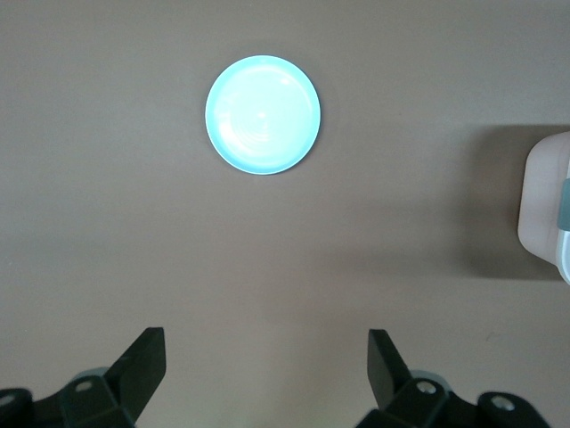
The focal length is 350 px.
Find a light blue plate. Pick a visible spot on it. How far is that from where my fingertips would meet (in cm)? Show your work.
Where the fingertips would meet: pixel (266, 348), depth ≈ 16.4 cm
Light blue plate: pixel (262, 104), depth ≈ 55.9 cm
Forward = object depth - fingertip depth = 55.9 - 16.4 = 39.5 cm
Right of the fingertips ≈ -3.1 cm
Down from the fingertips ≈ -24.5 cm
Straight-line distance = sqrt(forward^2 + right^2 + down^2) = sqrt(39.5^2 + (-3.1)^2 + (-24.5)^2) = 46.6 cm
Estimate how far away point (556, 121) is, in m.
0.547
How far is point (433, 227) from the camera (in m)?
0.583
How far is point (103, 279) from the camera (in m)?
0.629
